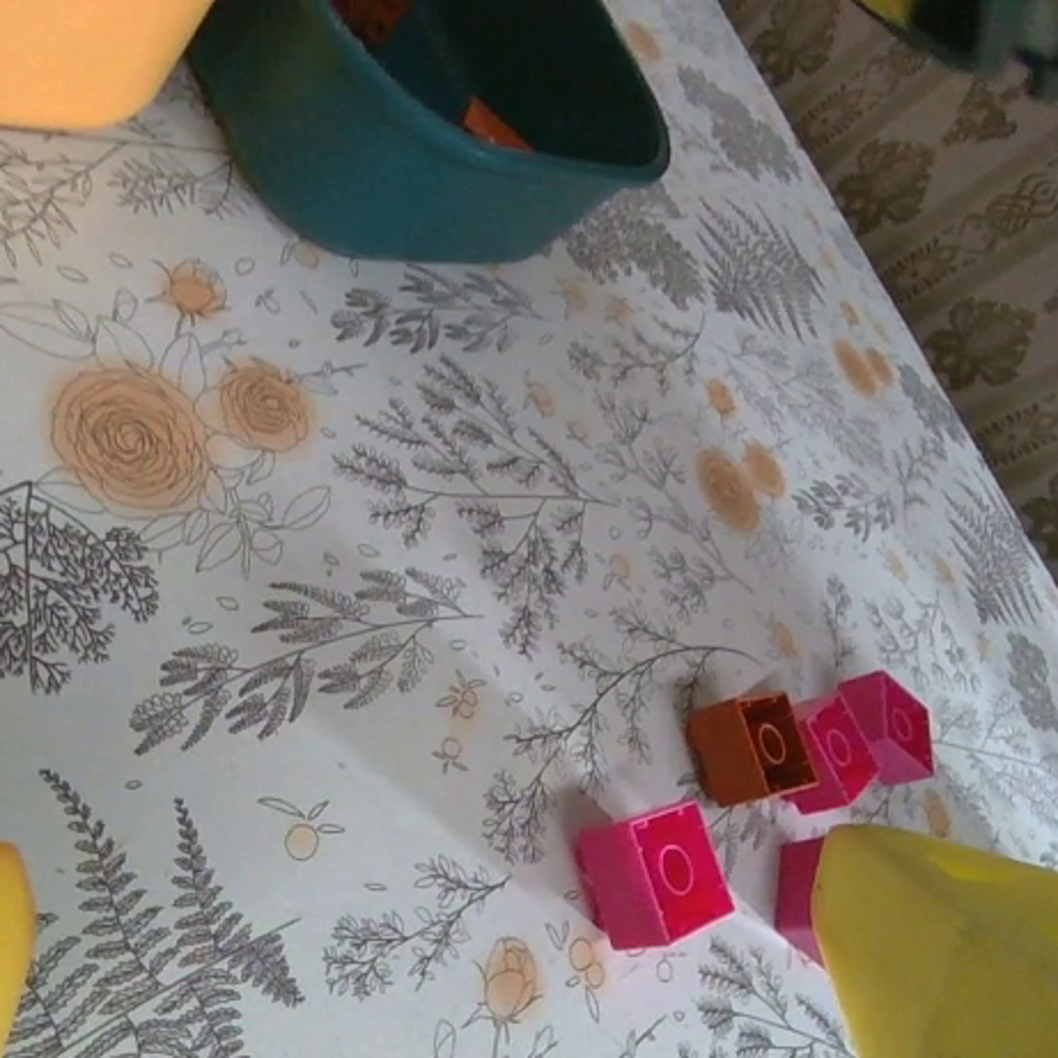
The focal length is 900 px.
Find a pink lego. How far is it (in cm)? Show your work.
Location: (655, 884)
Opposite edges: (587, 901), (716, 858)
Apparent size = √((716 - 587)² + (901 - 858)²) = 136 px
True size ≈ 3.7 cm
Depth = focal length × true size / apparent size = 900 × 3.7 / 136 = 24.5 cm
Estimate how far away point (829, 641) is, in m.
0.38
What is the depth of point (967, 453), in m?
0.59
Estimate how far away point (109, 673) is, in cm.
19.1
